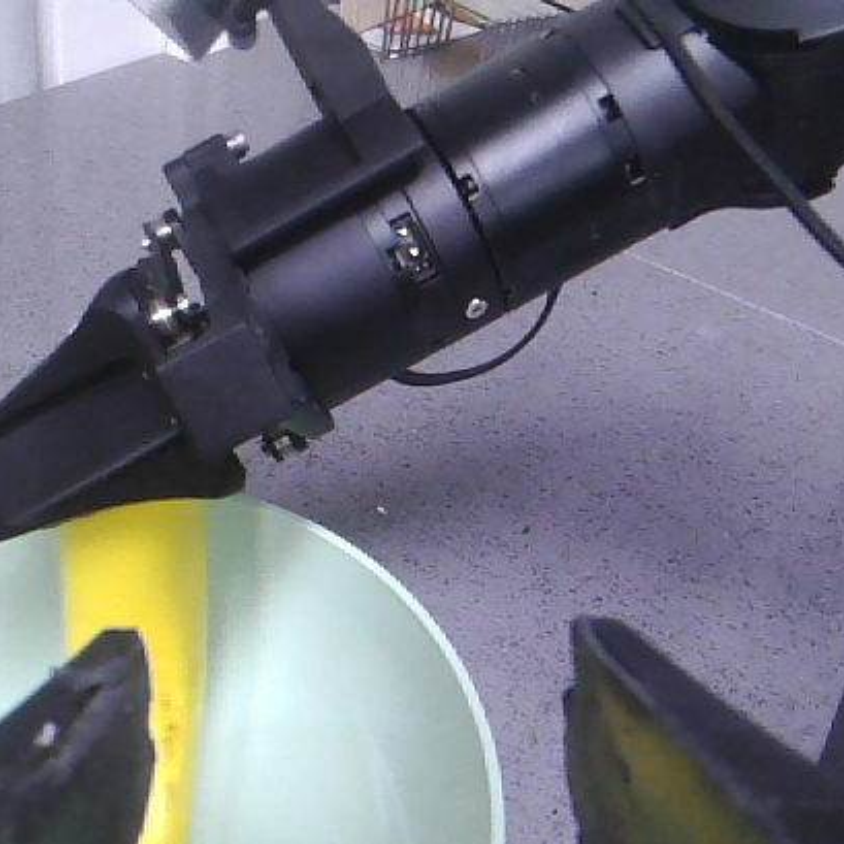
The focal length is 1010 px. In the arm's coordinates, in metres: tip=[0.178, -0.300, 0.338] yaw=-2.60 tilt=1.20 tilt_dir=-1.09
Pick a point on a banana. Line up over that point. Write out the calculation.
Banana: pixel (141, 599)
Spot straight below the gripper: below the picture
Offset right in the picture ≈ -0.036 m
Offset up in the picture ≈ 0.123 m
Picture right, in the arm's axes = (cos(yaw), sin(yaw)) = (cos(-2.60), sin(-2.60)) = (-0.857, -0.516)
Picture up, in the arm's axes = (-sin(yaw), cos(yaw)) = (0.516, -0.857)
Move = offset right × picture right + offset up × picture up = -0.036 × (-0.857, -0.516) + 0.123 × (0.516, -0.857) = (0.094, -0.087) m
Target = tip + move = (0.178, -0.300) + (0.094, -0.087) = (0.272, -0.387) m
Length of the move = √(0.094² + (-0.087)²) = 0.128 m
Lined up before the move (within 0.02 m)? 0.128 ≥ 0.02, so no
